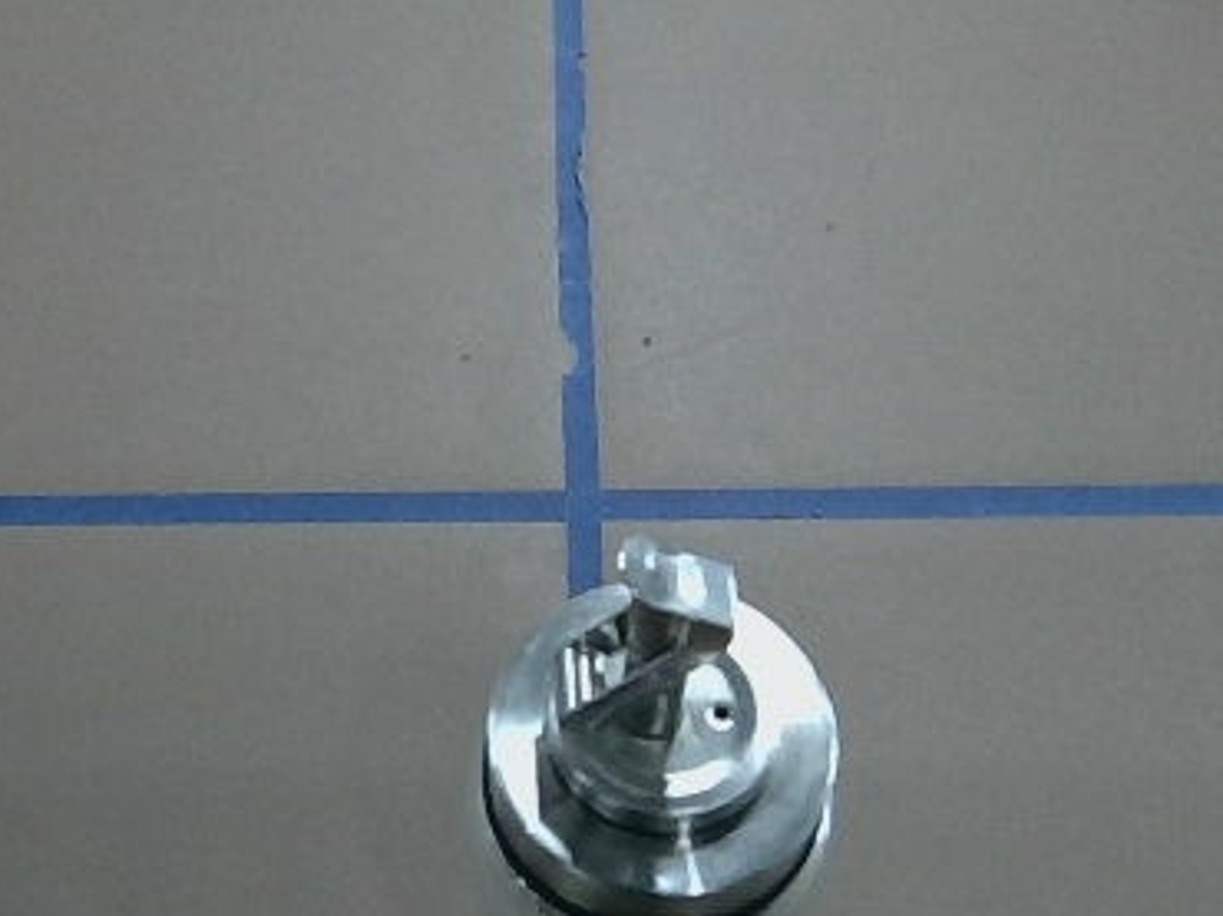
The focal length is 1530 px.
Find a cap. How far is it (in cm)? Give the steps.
Location: (659, 729)
Edges: (533, 887), (786, 635)
Apparent span = sqrt((786 - 533)**2 + (887 - 635)**2) = 357 px
True span ~ 5.4 cm
Distance = focal length * true span / apparent span = 1530 * 5.4 / 357 = 23.1 cm
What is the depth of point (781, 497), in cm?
43.7
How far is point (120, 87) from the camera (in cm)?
51.4
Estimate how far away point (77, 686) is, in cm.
41.3
